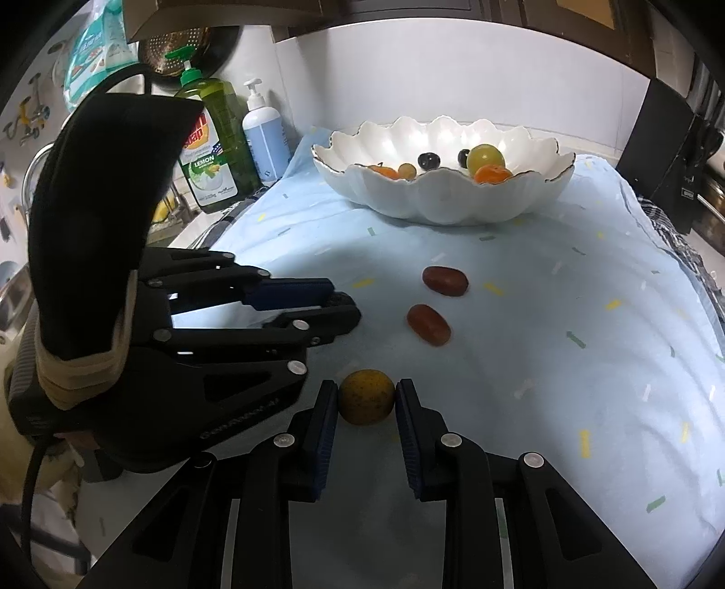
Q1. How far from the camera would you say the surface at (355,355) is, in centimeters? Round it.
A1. 16

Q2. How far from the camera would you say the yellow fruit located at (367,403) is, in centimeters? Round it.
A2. 11

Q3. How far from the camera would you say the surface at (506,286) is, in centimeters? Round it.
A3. 18

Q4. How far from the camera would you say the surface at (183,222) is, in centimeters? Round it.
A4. 43

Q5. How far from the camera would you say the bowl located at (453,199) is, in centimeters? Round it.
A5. 18

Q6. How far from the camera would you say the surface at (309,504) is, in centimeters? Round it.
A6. 11

